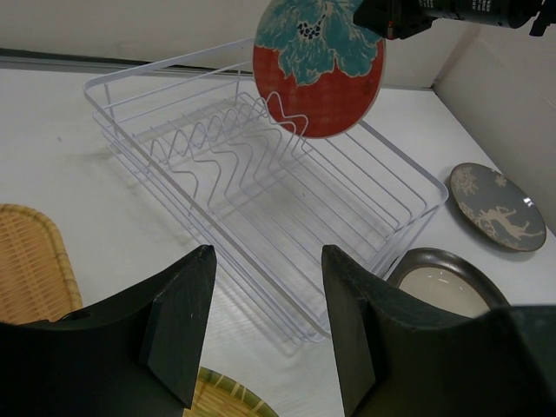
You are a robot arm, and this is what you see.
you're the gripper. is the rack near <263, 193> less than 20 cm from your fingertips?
No.
